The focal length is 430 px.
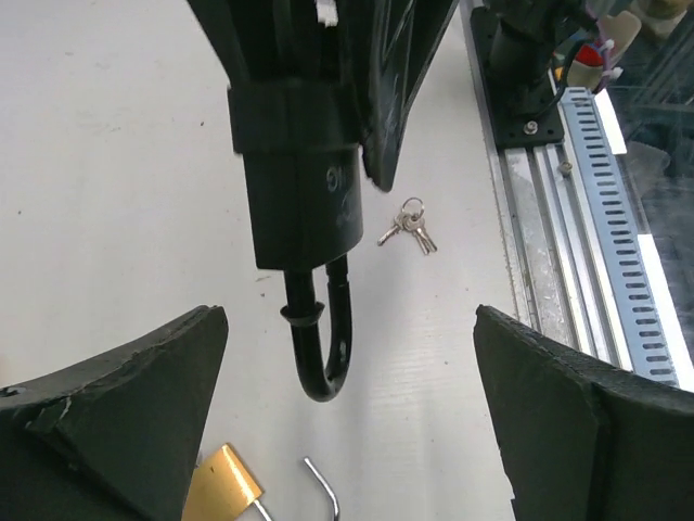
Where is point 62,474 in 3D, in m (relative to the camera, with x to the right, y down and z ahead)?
(-0.045, 0.033, 0.067)

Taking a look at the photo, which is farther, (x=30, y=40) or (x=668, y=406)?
(x=30, y=40)

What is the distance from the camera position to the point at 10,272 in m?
0.435

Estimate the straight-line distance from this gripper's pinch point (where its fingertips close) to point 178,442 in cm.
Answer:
6.5

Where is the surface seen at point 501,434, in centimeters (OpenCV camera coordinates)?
(4.3, 4.8, 11.9)

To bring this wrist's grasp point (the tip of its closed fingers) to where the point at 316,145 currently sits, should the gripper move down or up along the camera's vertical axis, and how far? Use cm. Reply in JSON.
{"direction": "up", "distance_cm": 4.8}

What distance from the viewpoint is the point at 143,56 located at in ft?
1.735

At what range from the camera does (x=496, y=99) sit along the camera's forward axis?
0.456 m

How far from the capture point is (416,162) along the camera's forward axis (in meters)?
0.444

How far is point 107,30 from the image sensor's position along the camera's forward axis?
1.804ft

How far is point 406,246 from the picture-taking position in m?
0.412

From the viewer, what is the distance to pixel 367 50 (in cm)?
10.9

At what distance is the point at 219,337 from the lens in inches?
5.64

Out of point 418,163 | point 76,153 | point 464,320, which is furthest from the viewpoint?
point 76,153

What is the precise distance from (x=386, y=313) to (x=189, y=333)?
28.6 cm

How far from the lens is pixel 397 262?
408mm

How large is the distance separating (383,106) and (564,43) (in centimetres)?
46.8

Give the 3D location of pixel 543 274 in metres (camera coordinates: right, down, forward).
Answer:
(0.183, 0.009, 0.396)

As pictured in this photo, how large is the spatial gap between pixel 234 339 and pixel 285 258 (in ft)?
0.993

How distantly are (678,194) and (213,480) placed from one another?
1.639 ft

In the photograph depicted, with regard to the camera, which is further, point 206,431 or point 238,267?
point 238,267

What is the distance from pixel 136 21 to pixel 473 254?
1.725 ft

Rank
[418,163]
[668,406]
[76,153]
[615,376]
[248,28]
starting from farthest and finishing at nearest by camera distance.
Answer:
[76,153]
[418,163]
[248,28]
[615,376]
[668,406]

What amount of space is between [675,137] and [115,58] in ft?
2.141

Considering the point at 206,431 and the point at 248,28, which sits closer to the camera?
the point at 248,28

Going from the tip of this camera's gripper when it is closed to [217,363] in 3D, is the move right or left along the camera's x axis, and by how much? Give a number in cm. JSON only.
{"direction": "left", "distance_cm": 4.3}

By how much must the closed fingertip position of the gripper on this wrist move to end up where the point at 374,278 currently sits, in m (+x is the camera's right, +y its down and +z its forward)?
(0.026, -0.005, 0.254)
